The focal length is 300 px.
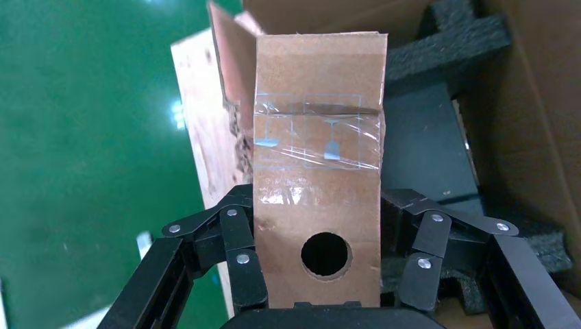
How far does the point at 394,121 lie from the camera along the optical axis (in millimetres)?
426

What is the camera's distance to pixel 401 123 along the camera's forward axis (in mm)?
423
